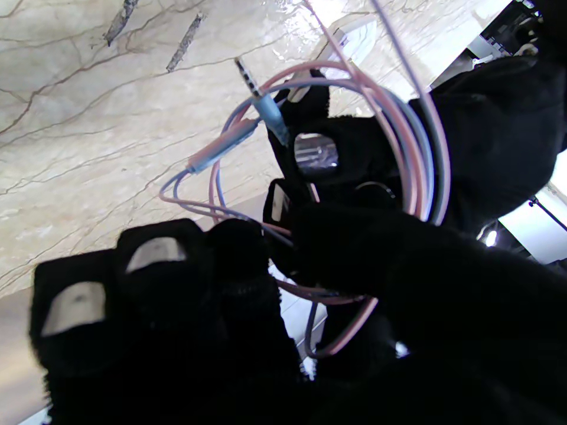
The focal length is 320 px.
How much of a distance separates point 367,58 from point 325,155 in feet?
1.350

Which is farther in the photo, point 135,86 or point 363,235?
point 135,86

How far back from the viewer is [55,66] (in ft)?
0.596

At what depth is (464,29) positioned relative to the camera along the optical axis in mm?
657

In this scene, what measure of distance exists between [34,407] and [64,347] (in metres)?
0.410

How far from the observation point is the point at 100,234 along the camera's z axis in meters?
0.369

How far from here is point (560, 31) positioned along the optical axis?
0.148 metres

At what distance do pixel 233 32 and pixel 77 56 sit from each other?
123 millimetres

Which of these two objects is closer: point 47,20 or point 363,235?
point 363,235

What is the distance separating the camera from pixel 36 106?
19.4cm

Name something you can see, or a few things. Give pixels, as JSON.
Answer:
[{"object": "plug", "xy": [255, 95]}]

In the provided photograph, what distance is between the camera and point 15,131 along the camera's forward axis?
0.196 meters

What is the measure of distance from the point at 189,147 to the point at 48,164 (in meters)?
0.144

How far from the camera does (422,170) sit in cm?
12.2

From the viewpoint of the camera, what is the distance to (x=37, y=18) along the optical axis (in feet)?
0.513

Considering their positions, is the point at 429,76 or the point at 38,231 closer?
the point at 38,231

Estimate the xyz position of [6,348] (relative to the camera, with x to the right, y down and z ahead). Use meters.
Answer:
(-0.322, 0.159, 0.343)

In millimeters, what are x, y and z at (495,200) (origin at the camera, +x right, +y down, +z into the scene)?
(86, -5, 139)
